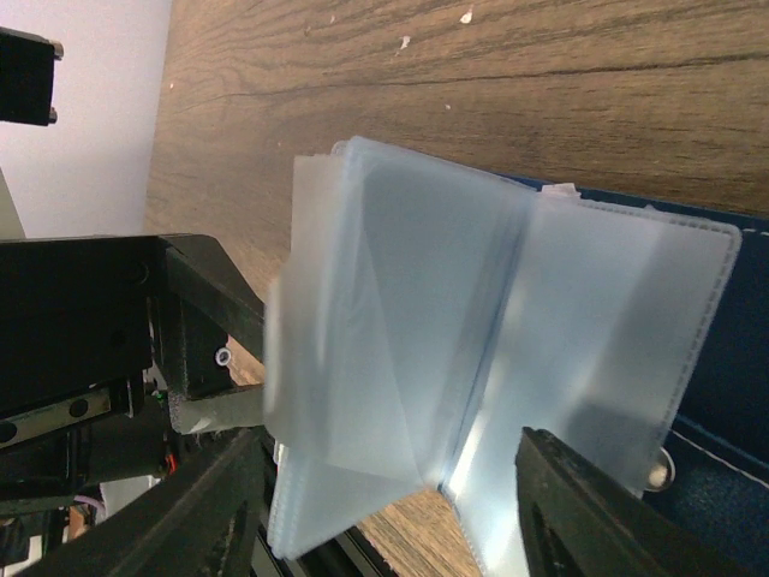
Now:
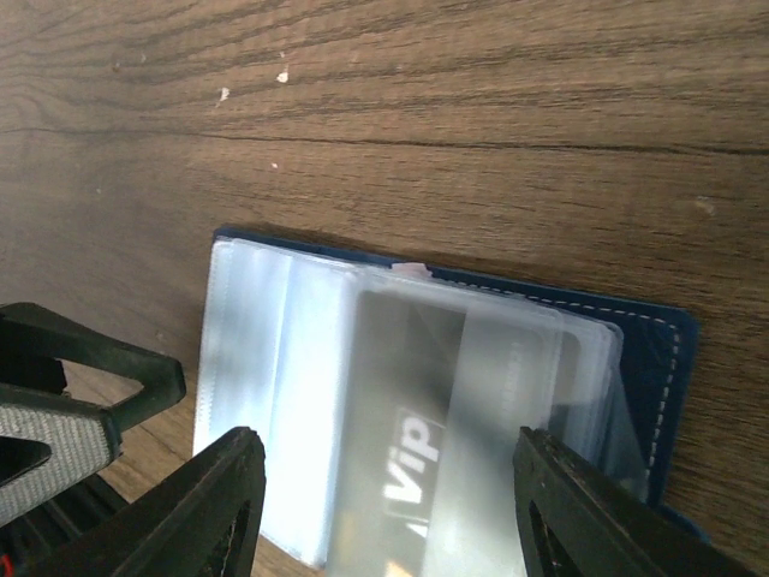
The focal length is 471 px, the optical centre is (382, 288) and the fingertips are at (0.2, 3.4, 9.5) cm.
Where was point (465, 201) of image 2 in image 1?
[664, 127]
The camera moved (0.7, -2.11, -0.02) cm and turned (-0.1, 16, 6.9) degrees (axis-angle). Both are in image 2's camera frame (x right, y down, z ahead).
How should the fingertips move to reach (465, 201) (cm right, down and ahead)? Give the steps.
Match in image 1: (664, 127)
Lens distortion: small
Corrected for the turn = (664, 127) rotated by (0.1, -16, -6.9) degrees = (490, 122)
Disparity in y = 122 - 201 = -79 px
Pixels from centre = 122 - 288 = -166 px
Depth = (focal length × move down - pixels from centre × move ahead) / disparity = (471 × (-2.11) - (-166) × (-0.02)) / (-79) = (-993.81 - 3.32) / (-79) = -997.13 / (-79) = 12.6 cm
Right of the camera = (x - centre x) × depth / focal length = (465 - 382) × 12.6 / 471 = 2.2 cm
Down from the camera = (y - centre y) × depth / focal length = (201 - 288) × 12.6 / 471 = -2.3 cm
From the fingertips = (right, down, depth) - fingertips = (2.2, -2.3, 12.6) - (0.2, 3.4, 9.5) = (2.0, -5.7, 3.1) cm
Would the fingertips close on that exact spot? no
